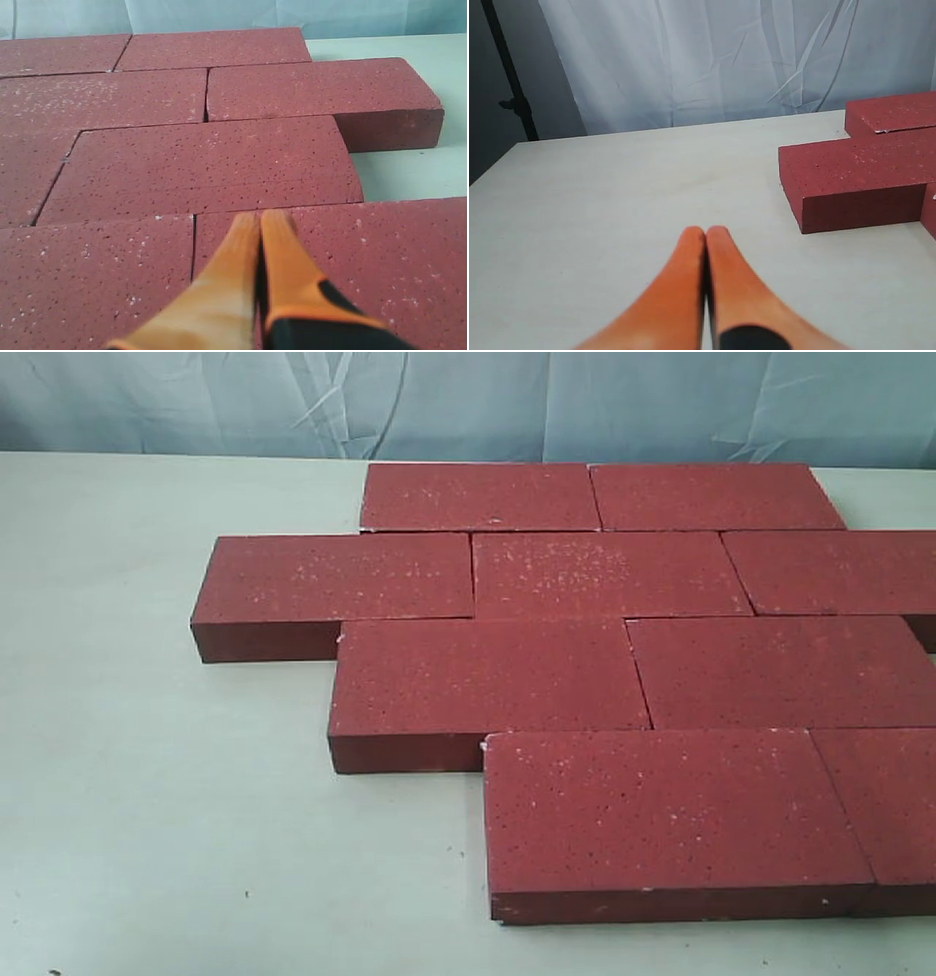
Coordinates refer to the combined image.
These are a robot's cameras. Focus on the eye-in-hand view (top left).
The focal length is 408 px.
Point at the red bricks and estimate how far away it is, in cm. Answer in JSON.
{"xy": [207, 163], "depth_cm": 33.9}
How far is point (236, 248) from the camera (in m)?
0.09
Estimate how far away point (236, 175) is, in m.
0.33
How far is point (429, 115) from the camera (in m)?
0.40
